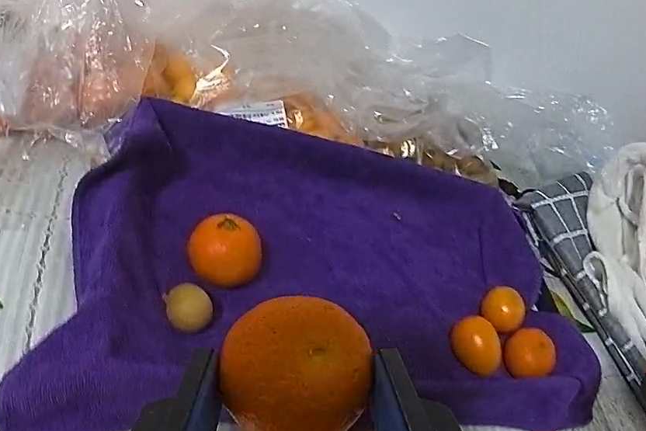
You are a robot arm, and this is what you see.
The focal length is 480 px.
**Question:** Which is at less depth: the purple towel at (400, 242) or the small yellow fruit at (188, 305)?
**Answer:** Pretty sure it's the small yellow fruit.

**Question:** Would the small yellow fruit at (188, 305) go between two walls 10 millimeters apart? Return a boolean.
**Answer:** False

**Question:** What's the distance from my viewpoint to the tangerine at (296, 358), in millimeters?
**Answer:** It's about 109 millimeters away.

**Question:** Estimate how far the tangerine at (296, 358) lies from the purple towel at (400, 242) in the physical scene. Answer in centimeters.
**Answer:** Best guess: 27 centimeters.

